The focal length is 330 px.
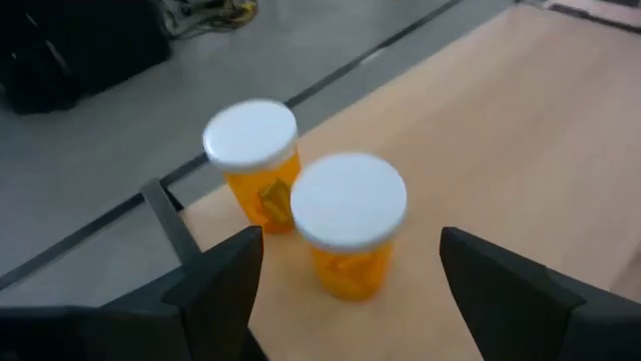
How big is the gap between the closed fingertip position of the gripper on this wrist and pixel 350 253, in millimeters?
10

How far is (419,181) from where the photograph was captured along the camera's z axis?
0.208m

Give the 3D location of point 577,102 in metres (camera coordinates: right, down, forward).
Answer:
(0.190, -0.060, 0.241)

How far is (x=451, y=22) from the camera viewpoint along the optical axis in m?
2.224

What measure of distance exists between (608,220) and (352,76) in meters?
1.885

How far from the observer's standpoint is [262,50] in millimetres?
2234

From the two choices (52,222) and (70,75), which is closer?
(52,222)

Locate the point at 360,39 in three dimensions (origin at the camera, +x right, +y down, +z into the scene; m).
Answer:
(0.249, -0.976, 2.195)

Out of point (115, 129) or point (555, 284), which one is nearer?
point (555, 284)

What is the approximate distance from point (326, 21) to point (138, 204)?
5.929ft

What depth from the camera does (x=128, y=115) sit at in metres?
1.917

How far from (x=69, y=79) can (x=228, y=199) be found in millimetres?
2437

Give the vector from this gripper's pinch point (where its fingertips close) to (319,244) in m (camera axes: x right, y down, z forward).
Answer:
(-0.011, 0.003, 0.009)

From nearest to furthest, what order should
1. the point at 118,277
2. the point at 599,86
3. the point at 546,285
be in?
the point at 546,285
the point at 599,86
the point at 118,277

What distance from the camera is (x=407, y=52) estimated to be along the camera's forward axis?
2.045 metres

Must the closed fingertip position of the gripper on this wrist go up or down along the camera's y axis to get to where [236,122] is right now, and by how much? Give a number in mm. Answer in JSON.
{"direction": "up", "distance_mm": 48}

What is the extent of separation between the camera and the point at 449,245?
0.100m

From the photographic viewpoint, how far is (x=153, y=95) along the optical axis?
2.020m

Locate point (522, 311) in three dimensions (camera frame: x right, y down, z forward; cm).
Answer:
(4.3, 2.7, 6.9)

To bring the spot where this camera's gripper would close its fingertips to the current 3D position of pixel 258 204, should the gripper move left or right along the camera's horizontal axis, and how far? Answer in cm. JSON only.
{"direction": "left", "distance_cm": 4.4}

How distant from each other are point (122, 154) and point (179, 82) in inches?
25.11

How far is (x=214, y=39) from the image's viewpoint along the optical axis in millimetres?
2395

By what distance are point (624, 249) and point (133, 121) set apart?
2.163 m

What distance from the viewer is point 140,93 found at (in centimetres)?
204.9

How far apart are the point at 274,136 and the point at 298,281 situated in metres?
0.078

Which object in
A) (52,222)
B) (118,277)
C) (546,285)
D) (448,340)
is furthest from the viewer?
(52,222)

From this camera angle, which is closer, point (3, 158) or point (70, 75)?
point (3, 158)
